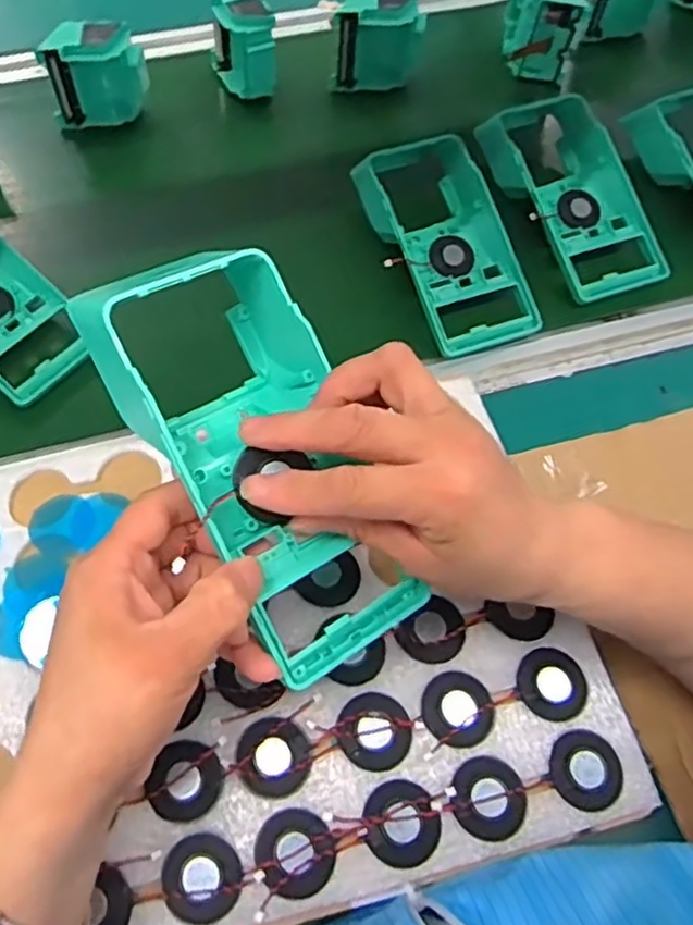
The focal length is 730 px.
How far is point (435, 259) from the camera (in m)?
0.537
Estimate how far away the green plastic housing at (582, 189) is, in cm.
58.2
